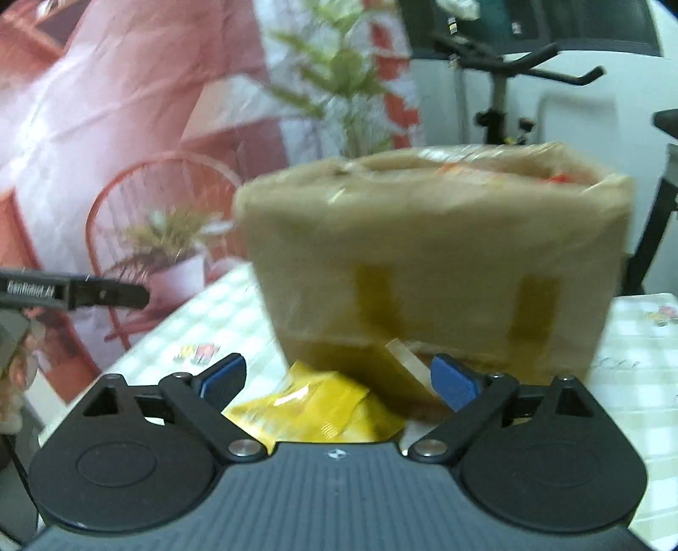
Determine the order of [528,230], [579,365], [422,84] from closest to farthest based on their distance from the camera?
[528,230]
[579,365]
[422,84]

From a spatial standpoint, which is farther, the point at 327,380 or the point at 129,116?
the point at 129,116

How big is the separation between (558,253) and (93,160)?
2.467ft

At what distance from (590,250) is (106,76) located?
2.604 ft

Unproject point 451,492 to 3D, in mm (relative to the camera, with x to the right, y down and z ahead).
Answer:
(20, 37, 43)

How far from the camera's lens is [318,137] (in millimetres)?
682

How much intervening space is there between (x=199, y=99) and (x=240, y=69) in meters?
0.109

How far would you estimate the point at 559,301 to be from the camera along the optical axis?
0.509 feet

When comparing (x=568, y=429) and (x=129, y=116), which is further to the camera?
(x=129, y=116)

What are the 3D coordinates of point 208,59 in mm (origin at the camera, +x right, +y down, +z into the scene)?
(-269, -464, 508)

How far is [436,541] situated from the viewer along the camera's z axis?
33mm

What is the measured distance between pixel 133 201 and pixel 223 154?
22.0 centimetres

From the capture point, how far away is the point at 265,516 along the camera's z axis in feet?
0.127

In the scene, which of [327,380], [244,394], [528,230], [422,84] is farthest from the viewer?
[422,84]

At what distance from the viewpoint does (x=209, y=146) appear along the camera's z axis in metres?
0.590

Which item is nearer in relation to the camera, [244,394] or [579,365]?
[579,365]

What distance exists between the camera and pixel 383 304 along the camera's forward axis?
8.61 inches

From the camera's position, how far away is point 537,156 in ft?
0.887

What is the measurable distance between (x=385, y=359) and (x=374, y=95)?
685mm

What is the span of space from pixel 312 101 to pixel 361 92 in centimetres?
13.0

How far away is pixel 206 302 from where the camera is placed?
0.582m

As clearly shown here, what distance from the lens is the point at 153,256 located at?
621mm

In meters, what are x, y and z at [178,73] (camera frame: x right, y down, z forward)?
(-0.329, -0.429, 0.493)
